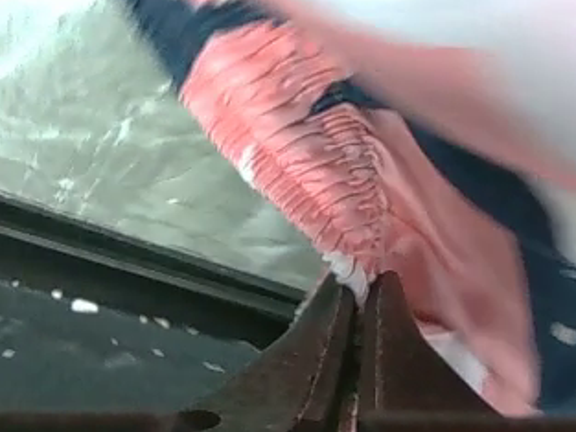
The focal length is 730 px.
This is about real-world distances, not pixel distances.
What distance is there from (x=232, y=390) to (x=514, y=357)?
95mm

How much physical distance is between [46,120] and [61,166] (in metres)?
0.010

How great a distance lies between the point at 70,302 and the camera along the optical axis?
0.576ft

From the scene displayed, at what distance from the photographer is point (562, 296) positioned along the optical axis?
0.148 metres

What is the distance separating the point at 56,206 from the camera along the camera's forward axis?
0.545ft

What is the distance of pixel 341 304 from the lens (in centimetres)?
12.0

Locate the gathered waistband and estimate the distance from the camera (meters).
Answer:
(295, 140), 0.143 meters

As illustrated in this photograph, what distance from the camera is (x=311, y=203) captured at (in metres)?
0.150

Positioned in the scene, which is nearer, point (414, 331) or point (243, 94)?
point (414, 331)

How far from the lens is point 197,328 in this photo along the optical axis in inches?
7.11

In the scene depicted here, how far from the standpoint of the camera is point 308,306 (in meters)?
0.121

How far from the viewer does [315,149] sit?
14.5cm

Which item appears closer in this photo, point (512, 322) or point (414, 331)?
point (414, 331)

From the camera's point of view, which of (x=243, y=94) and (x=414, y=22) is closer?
(x=414, y=22)

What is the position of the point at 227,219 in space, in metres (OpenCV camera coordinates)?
(-0.013, 0.001, 0.168)

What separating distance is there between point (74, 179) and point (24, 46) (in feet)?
0.096

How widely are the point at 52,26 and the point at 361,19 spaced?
64mm

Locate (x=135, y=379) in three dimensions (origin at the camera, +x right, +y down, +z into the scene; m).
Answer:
(-0.037, 0.040, 0.185)
